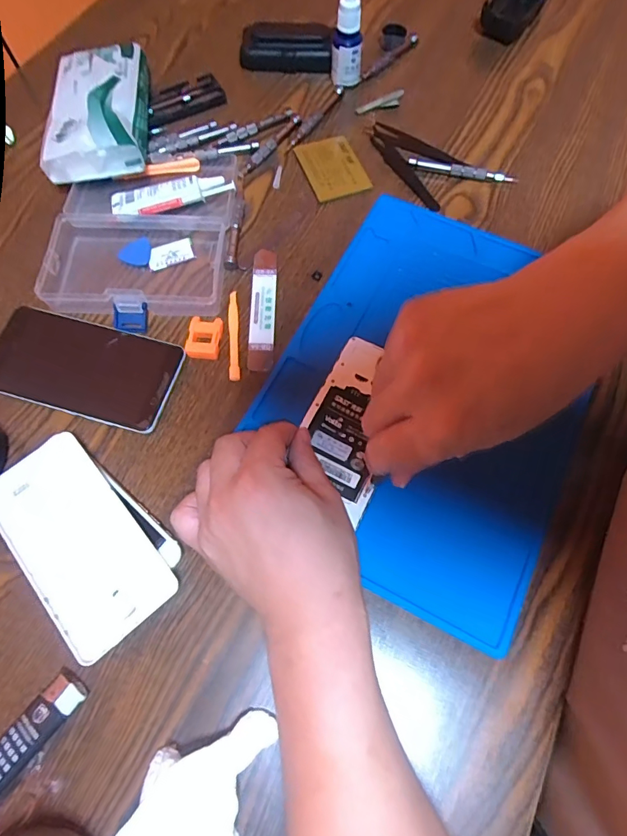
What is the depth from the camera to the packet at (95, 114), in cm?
42.5
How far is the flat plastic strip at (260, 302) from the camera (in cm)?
37.2
